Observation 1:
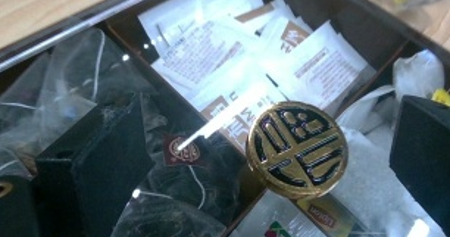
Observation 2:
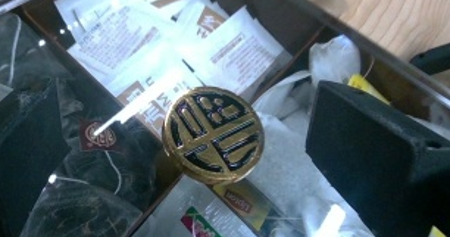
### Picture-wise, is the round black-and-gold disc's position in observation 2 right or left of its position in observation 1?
left

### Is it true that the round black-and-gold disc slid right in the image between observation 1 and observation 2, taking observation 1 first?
no

